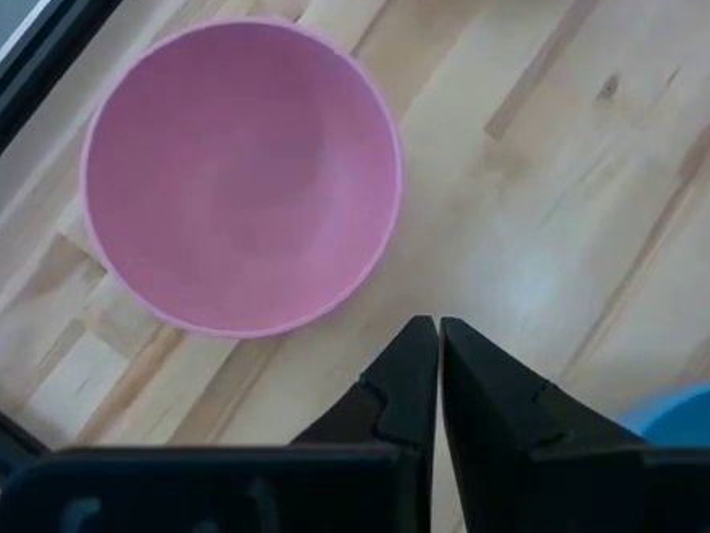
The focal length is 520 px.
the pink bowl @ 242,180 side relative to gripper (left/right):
left
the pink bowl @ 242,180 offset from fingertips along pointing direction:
200mm
